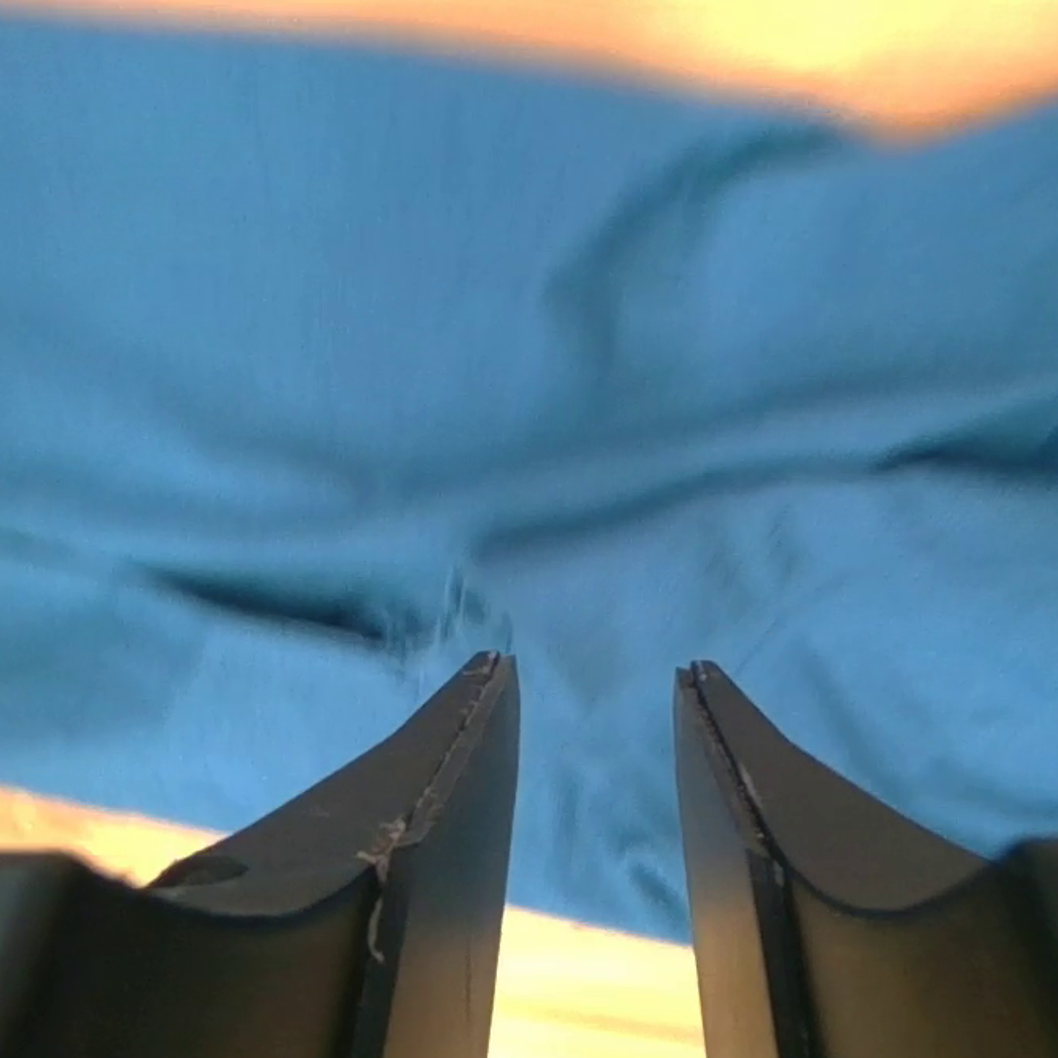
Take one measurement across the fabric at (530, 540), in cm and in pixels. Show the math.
True size ≈ 22.5 cm
Edge pixels: (517, 901), (549, 76)
Apparent size = √((549 − 517)² + (901 − 76)²) = 826 px
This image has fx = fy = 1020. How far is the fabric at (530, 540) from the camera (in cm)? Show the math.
Depth = focal length × true size ÷ apparent size = 1020 × 22.5 ÷ 826 = 27.8 cm
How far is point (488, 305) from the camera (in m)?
0.254
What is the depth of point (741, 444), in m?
0.257
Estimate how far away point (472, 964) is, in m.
0.098
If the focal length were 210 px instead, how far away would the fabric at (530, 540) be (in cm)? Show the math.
Depth = focal length × true size ÷ apparent size = 210 × 22.5 ÷ 826 = 5.7 cm
